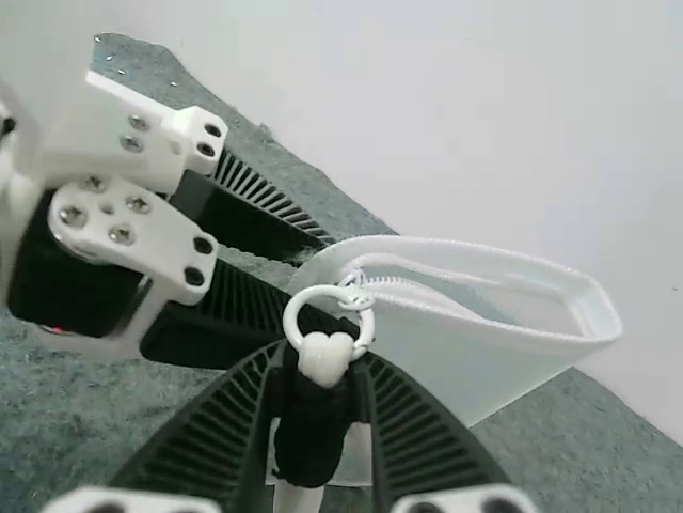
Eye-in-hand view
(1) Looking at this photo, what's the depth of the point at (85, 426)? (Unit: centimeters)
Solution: 27.8cm
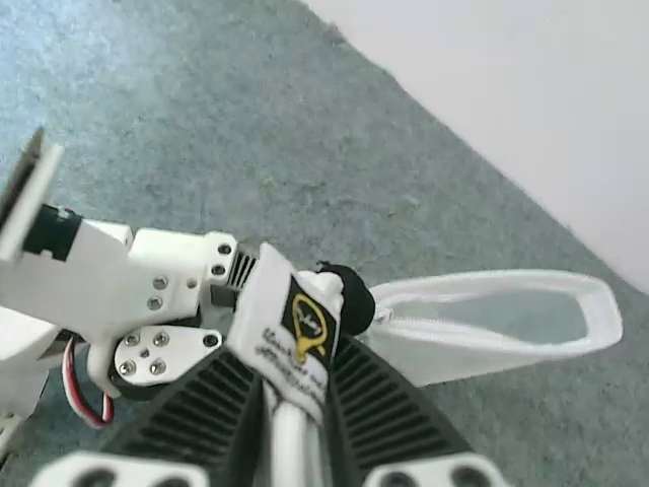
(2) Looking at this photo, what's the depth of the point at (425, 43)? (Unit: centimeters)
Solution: 55.8cm
